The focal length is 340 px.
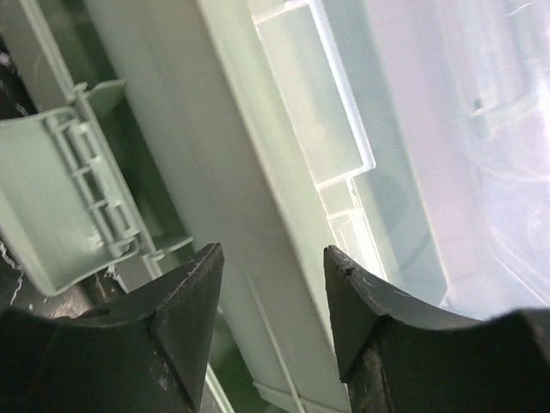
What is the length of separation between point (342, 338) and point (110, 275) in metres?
0.233

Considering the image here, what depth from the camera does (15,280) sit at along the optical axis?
23.4 cm

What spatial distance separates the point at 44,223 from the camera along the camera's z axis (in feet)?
0.569

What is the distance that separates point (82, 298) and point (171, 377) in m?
0.225

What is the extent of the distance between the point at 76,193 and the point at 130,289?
117 millimetres

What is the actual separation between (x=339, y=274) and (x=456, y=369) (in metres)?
0.070

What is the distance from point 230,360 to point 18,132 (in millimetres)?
214

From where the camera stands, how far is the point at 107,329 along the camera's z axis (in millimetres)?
51

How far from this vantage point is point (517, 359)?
0.036 meters

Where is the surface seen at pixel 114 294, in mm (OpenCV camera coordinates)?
(-136, 71, 279)

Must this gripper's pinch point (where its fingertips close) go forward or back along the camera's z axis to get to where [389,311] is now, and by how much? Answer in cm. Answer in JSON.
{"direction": "back", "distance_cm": 7.3}

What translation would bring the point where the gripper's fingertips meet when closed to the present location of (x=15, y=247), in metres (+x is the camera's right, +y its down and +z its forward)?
(-0.125, -0.001, 0.012)

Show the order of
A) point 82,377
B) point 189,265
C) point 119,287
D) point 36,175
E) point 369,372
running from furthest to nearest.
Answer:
point 119,287 → point 36,175 → point 189,265 → point 369,372 → point 82,377

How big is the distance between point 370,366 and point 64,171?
0.597 feet

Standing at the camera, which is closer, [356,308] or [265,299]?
[356,308]

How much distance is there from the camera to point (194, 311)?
3.99 inches

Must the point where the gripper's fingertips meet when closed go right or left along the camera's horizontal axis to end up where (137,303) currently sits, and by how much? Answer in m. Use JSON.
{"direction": "left", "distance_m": 0.032}

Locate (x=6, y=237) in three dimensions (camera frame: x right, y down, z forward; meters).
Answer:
(-0.130, 0.013, 0.160)

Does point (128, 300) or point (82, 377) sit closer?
point (82, 377)

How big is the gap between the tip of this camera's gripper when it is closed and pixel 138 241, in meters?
0.091

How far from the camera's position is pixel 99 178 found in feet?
0.598

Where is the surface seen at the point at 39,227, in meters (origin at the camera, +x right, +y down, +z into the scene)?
(-0.123, 0.009, 0.172)

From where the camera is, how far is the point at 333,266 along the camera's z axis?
12.9cm

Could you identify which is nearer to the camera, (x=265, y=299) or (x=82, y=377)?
(x=82, y=377)

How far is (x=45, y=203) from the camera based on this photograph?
174 mm

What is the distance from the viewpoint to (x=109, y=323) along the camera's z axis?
0.207ft

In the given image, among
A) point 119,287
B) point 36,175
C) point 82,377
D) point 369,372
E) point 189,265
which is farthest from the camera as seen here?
point 119,287
